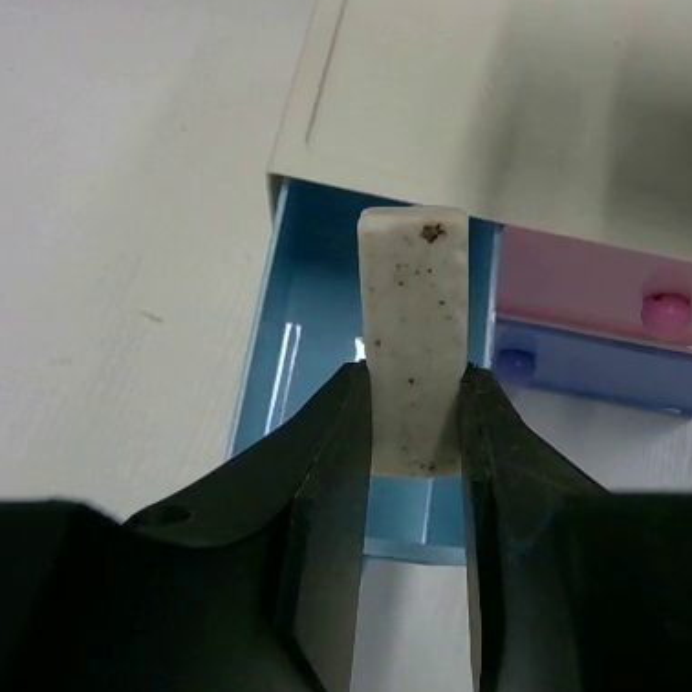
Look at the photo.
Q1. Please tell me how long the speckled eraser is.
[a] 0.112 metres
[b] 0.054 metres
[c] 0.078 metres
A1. b

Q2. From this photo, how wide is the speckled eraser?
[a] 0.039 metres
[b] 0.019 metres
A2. b

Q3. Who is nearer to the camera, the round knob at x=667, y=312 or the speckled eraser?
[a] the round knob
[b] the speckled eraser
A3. b

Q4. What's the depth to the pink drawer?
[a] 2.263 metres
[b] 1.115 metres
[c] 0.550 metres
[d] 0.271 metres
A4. d

